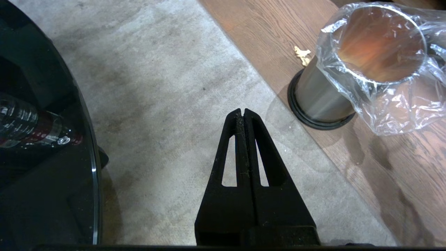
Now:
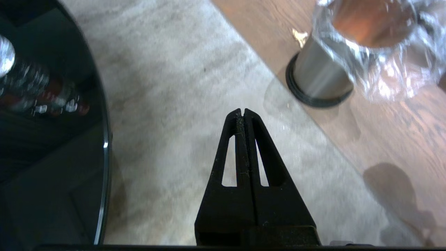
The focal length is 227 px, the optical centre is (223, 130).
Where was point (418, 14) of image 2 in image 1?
[428, 46]
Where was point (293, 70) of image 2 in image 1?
[295, 89]
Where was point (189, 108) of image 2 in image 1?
[187, 129]
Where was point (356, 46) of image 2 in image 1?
[363, 77]
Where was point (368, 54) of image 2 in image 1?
[375, 86]
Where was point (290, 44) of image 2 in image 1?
[292, 61]
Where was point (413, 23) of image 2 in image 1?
[422, 54]
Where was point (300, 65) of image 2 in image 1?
[303, 85]
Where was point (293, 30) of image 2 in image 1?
[295, 46]
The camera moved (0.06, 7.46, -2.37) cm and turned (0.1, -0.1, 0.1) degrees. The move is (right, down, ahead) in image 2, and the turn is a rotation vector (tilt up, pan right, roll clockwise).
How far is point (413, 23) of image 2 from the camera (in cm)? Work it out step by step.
In image 1: (422, 54)
Lens distortion: small
Without the rotation = (422, 54) rotated by (-0.1, 0.1, -0.1) degrees = (422, 54)
Parallax in y = 54 − 23 = 31 px
Pixels from centre = 54 − 130 = -76 px
Depth = (focal length × move down − pixels from centre × move ahead) ÷ parallax = (227 × 7.46 − (-76) × (-2.37)) ÷ 31 = (1693.42 − 180.12) ÷ 31 = 1513.3 ÷ 31 = 48.8 cm
